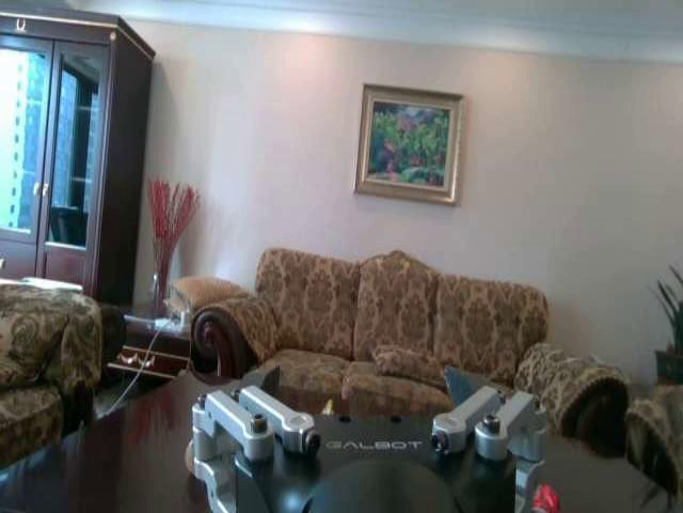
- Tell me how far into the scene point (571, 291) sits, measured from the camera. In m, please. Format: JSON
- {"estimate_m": 2.66}
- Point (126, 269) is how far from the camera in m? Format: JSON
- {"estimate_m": 2.82}
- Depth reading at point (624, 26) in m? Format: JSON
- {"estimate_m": 2.61}
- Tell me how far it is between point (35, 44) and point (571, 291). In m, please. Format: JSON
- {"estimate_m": 4.31}
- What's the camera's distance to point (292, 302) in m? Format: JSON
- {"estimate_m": 2.48}
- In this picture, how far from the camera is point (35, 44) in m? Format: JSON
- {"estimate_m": 2.59}
